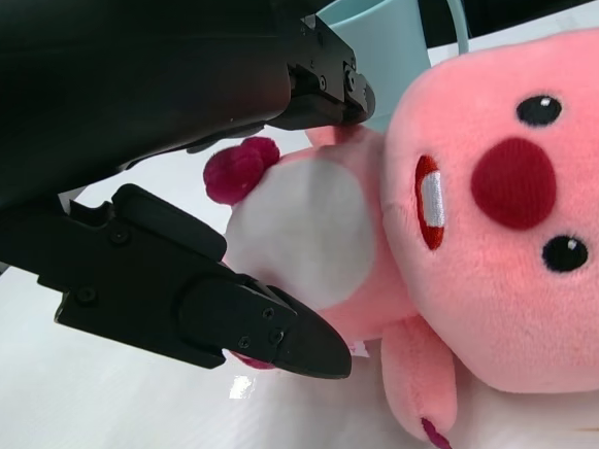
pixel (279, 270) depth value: 13 centimetres
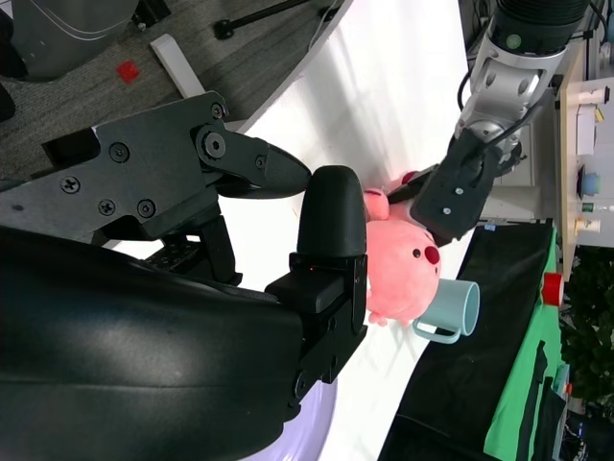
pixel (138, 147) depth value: 8 centimetres
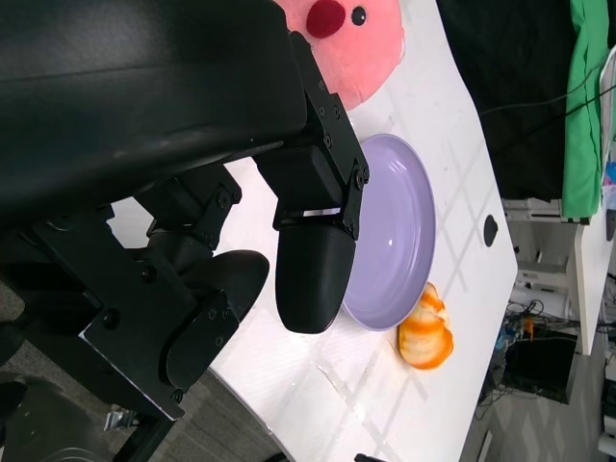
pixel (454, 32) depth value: 76 centimetres
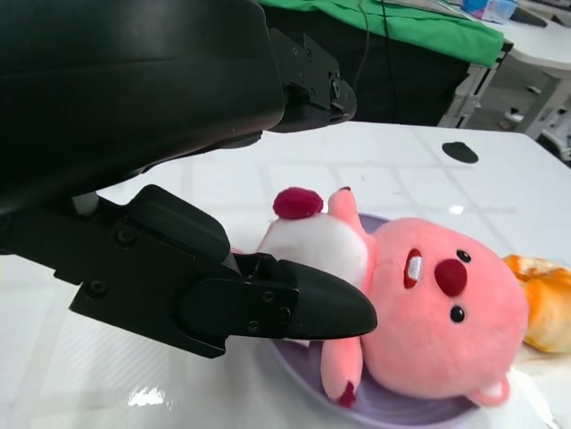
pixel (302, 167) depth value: 45 centimetres
